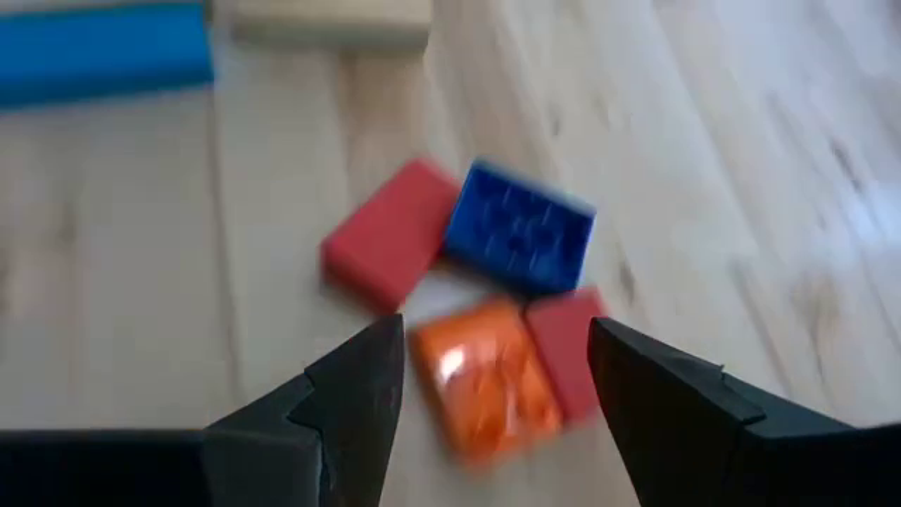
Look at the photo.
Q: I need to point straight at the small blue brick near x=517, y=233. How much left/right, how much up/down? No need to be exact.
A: right 1 centimetre and up 1 centimetre
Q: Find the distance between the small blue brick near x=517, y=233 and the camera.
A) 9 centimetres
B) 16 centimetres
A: B
